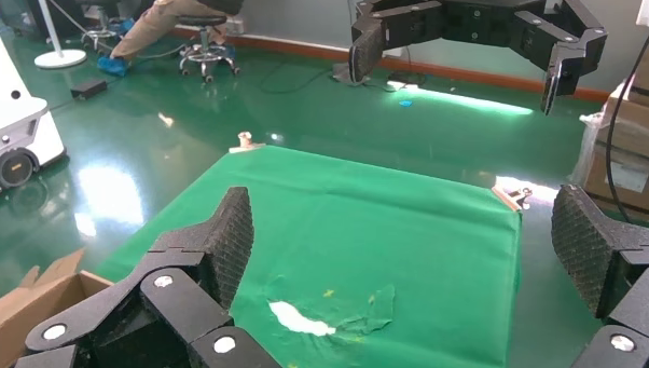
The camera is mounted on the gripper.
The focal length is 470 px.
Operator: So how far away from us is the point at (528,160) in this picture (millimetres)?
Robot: approx. 2349 mm
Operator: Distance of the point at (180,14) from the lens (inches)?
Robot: approx. 134.3 in
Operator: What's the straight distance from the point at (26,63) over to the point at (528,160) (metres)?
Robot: approx. 3.617 m
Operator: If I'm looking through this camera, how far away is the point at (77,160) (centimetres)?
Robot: approx. 255.8 cm
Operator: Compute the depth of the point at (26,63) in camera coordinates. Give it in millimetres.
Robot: approx. 3695 mm
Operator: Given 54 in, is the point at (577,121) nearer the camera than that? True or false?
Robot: false
